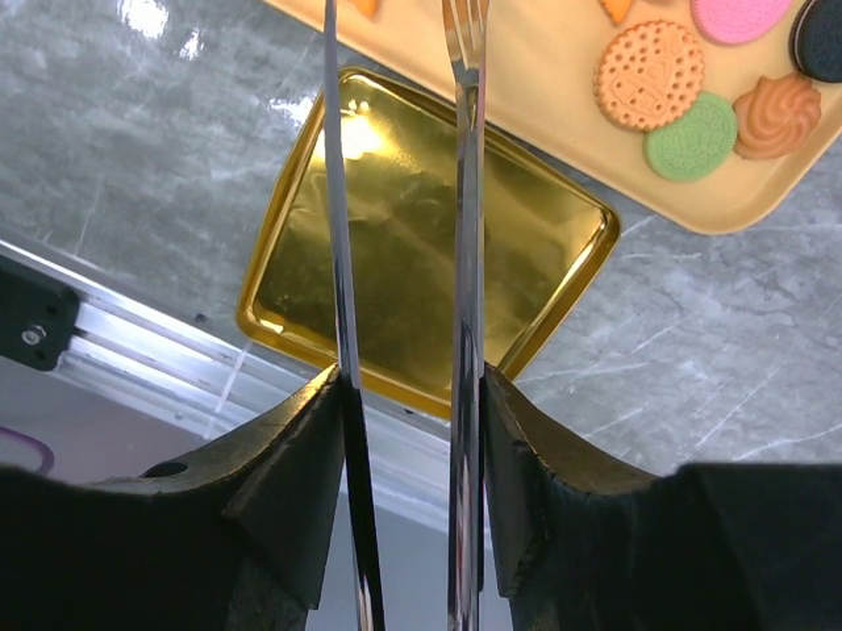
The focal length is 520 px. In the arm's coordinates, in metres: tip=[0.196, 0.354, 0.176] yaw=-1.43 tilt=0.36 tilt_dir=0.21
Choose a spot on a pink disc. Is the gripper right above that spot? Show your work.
Pink disc: pixel (724, 20)
Spot straight below the gripper: (431, 205)
Offset right in the image ~ 0.135 m
Offset up in the image ~ 0.090 m
Image right, in the arm's axes = (cos(yaw), sin(yaw)) = (cos(-1.43), sin(-1.43)) = (0.140, -0.990)
Image up, in the arm's axes = (-sin(yaw), cos(yaw)) = (0.990, 0.140)
Move = offset right * image right + offset up * image up = 0.135 * (0.140, -0.990) + 0.090 * (0.990, 0.140) = (0.108, -0.121) m
Target = tip + move = (0.196, 0.354) + (0.108, -0.121) = (0.304, 0.233) m
Length of the move = sqrt(0.108**2 + (-0.121)**2) = 0.162 m
Lined up (within 0.02 m)? 0.162 >= 0.02, so no
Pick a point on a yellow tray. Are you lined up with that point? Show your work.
Yellow tray: pixel (550, 235)
Spot straight below the gripper: (431, 205)
Offset right in the image ~ 0.068 m
Offset up in the image ~ -0.018 m
Image right, in the arm's axes = (cos(yaw), sin(yaw)) = (cos(-1.43), sin(-1.43)) = (0.140, -0.990)
Image up, in the arm's axes = (-sin(yaw), cos(yaw)) = (0.990, 0.140)
Move = offset right * image right + offset up * image up = 0.068 * (0.140, -0.990) + (-0.018) * (0.990, 0.140) = (-0.008, -0.070) m
Target = tip + move = (0.196, 0.354) + (-0.008, -0.070) = (0.188, 0.284) m
Length of the move = sqrt((-0.008)**2 + (-0.070)**2) = 0.070 m
Lined up (within 0.02 m)? 0.070 >= 0.02, so no
